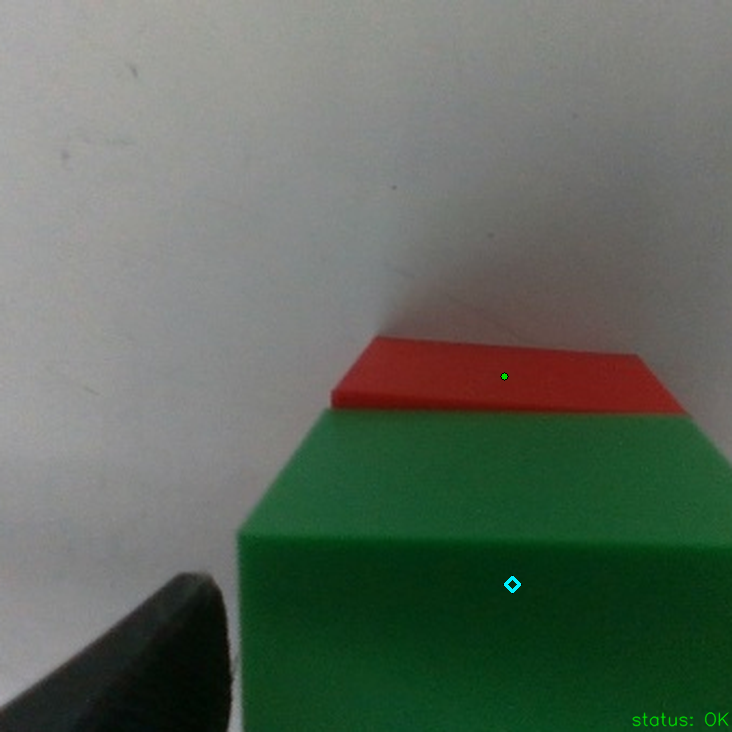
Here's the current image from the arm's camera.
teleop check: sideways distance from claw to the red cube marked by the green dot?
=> That's 0.1 inches to the right.
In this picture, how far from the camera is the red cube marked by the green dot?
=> About 6.4 inches from the camera.
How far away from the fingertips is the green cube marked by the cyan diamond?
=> Close to 0.8 inches.
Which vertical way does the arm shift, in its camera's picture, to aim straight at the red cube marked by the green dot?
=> Head up to aim at the red cube marked by the green dot.
